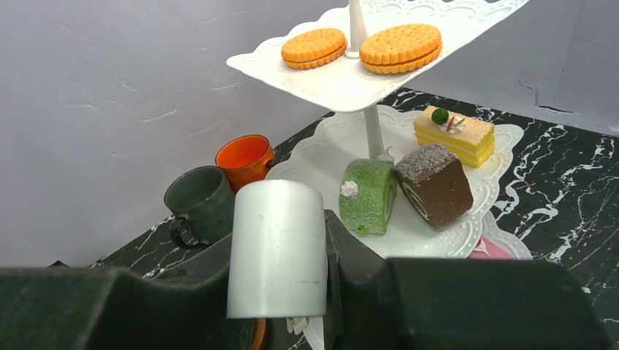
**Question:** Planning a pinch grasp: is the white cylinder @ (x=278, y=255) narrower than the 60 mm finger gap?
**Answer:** Yep.

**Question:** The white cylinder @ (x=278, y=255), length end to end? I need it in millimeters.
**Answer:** Around 39 mm, longest side.

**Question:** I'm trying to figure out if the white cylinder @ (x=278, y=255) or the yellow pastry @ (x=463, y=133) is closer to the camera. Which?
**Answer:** The white cylinder is the nearer one.

